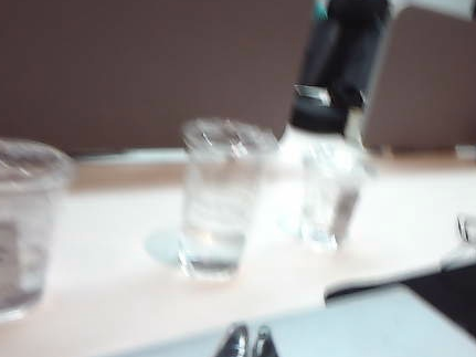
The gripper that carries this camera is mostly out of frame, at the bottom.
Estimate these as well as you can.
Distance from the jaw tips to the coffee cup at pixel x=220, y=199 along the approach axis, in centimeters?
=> About 33.4 centimeters.
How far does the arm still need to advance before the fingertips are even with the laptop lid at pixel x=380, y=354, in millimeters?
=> 210 millimeters from the fingertips.
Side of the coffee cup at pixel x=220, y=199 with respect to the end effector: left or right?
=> Left, no doubt.
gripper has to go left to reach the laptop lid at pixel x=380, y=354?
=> no
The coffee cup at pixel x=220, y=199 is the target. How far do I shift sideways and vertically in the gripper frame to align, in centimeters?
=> You'd move 7.2 centimeters to the left and 20.2 centimeters down.
